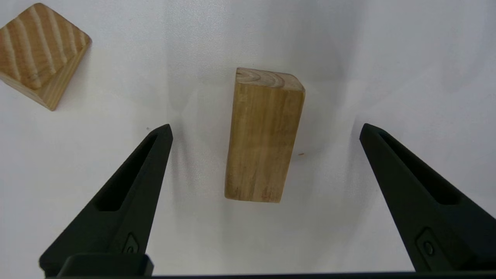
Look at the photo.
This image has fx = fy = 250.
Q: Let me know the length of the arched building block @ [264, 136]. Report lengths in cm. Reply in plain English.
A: Lengthwise, the arched building block @ [264, 136] comes in at around 6.5cm.
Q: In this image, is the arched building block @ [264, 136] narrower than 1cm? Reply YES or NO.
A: NO
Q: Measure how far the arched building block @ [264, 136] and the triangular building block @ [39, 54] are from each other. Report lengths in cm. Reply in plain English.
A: The vector from the arched building block @ [264, 136] to the triangular building block @ [39, 54] has a length of 10.5cm.
